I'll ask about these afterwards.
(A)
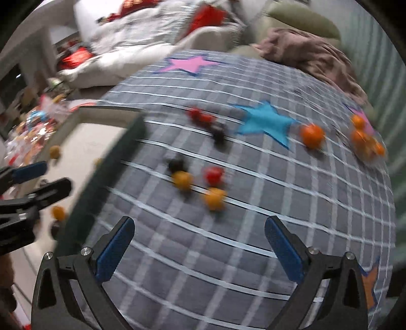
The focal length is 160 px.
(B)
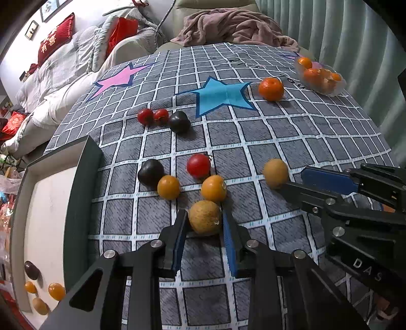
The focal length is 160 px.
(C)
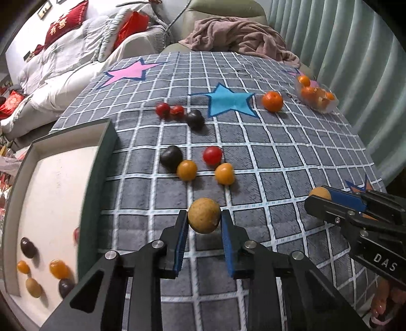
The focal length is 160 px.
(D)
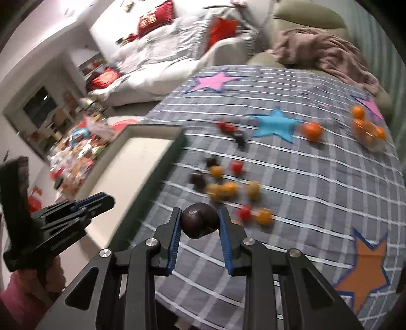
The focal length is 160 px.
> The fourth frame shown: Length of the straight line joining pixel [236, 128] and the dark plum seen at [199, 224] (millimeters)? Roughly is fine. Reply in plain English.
The direct distance between pixel [236, 128] and the dark plum seen at [199, 224] works out to 252 millimeters.
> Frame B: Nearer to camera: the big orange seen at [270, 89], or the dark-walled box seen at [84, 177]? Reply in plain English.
Of the big orange seen at [270, 89] and the dark-walled box seen at [84, 177], the camera is closer to the dark-walled box.
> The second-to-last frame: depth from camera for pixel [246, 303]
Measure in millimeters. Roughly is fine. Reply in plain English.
Looking through the camera, pixel [246, 303] is about 101 millimeters away.
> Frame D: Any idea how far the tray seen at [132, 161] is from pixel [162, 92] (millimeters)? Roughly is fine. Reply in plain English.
A string stretched from the tray seen at [132, 161] to pixel [162, 92] would measure 1239 millimeters.
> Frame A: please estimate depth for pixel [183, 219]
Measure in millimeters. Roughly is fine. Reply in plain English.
The camera sees pixel [183, 219] at a depth of 156 millimeters.
